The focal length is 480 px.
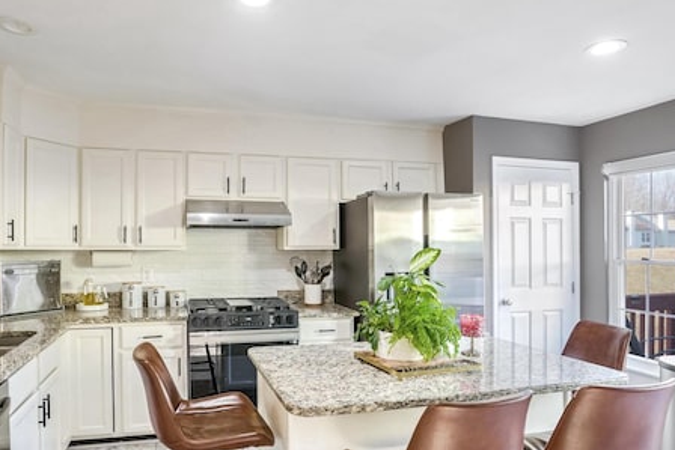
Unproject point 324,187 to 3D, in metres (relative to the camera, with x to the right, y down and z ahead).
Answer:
(-0.12, -0.32, 4.17)

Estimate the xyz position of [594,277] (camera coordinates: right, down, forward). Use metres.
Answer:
(2.27, 0.48, 4.46)

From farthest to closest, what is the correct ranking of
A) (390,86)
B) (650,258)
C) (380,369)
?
(650,258) → (390,86) → (380,369)

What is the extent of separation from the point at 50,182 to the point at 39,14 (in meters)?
1.43

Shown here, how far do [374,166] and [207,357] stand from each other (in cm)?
217

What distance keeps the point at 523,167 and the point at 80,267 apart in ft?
12.7

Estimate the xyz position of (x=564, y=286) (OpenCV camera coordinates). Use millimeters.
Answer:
(2022, 560, 4473)

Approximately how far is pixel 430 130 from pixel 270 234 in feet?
5.78

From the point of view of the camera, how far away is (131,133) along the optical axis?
12.2 ft

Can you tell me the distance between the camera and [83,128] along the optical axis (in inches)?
142

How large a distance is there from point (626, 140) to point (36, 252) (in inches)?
190

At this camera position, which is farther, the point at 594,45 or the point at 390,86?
the point at 390,86

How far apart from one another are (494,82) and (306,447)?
272cm

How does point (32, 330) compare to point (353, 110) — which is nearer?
point (32, 330)

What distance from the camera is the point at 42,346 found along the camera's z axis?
2.44 m

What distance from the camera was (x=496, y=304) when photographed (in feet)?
13.9

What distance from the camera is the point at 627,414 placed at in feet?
5.27

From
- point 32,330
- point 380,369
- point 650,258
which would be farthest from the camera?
point 650,258

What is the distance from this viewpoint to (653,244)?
4076 mm

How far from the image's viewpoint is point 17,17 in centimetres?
228

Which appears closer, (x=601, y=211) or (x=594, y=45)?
(x=594, y=45)

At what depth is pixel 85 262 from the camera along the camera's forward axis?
377 cm

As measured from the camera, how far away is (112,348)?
10.6 feet
